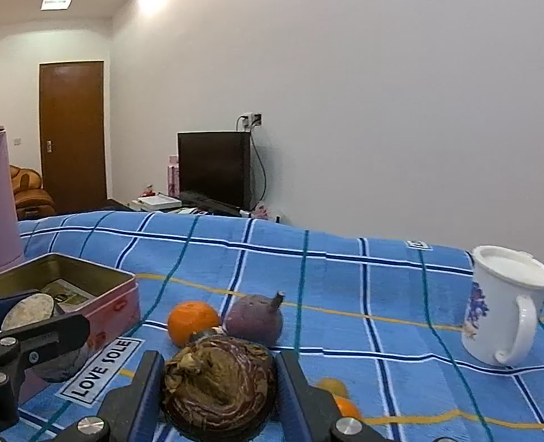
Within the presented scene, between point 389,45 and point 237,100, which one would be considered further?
point 237,100

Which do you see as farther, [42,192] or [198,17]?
[42,192]

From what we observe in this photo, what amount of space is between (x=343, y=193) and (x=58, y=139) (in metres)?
3.757

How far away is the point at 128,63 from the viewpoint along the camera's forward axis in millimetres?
3382

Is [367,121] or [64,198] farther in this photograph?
[64,198]

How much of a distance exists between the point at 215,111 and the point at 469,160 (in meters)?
1.658

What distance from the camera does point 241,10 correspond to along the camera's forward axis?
1.906 metres

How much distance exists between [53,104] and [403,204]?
163.63 inches

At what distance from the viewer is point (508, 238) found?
1019 mm

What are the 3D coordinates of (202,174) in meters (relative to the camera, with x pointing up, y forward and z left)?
(0.310, 2.195, 0.444)

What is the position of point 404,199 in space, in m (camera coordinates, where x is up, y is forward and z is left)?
(0.102, 1.347, -0.547)

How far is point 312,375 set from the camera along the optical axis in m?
0.254

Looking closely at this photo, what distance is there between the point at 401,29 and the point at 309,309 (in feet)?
4.427

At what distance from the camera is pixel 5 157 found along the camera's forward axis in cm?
39.9

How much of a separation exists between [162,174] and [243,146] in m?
1.356

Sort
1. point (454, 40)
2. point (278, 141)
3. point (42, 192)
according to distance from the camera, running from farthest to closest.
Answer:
point (42, 192) > point (278, 141) > point (454, 40)

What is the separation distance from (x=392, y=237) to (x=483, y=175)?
0.489 m

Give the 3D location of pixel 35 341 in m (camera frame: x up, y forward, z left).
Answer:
(-0.049, 0.113, 0.099)

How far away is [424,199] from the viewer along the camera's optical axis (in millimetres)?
1277

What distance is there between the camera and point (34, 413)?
0.169 meters

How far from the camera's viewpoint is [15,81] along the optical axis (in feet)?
10.294

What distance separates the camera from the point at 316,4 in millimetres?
1494

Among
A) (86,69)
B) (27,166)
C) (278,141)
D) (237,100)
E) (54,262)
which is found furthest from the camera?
(86,69)
